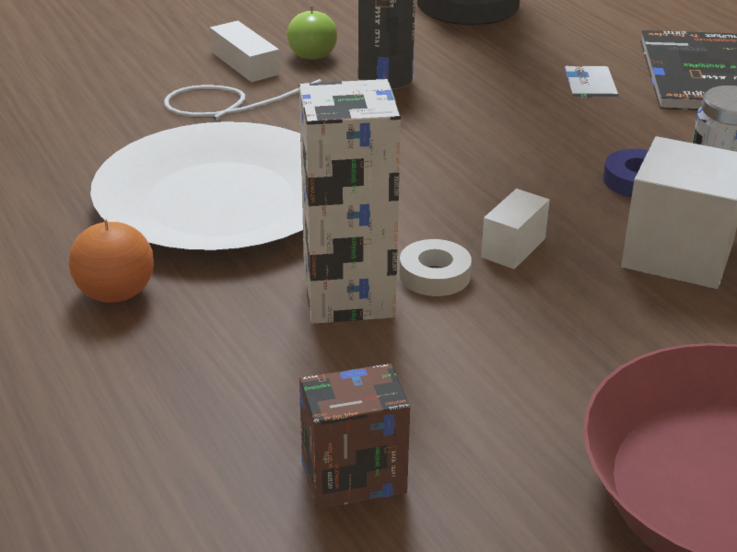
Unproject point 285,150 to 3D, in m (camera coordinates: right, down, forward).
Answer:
(-0.089, -0.134, 1.281)

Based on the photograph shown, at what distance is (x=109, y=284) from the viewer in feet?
3.41

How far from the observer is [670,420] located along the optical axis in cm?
94.4

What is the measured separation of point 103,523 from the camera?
855 millimetres

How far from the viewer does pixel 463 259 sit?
1.10 m

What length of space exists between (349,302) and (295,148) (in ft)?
0.95

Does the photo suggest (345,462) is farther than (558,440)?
No

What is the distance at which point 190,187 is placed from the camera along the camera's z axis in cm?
123.6

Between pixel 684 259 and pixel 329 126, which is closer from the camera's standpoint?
pixel 329 126

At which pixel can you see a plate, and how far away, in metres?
(205, 186), 1.238 metres

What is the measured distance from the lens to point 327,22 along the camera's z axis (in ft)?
4.84

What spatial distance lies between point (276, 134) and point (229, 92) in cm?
16.0

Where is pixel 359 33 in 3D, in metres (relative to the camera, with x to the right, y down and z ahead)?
(-0.010, -0.284, 1.409)

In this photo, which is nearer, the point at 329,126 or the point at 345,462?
the point at 345,462

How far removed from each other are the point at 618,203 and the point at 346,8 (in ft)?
1.91

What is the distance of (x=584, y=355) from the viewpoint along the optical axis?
1.02 metres

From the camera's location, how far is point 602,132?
1351 mm

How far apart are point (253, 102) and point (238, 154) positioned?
139 millimetres
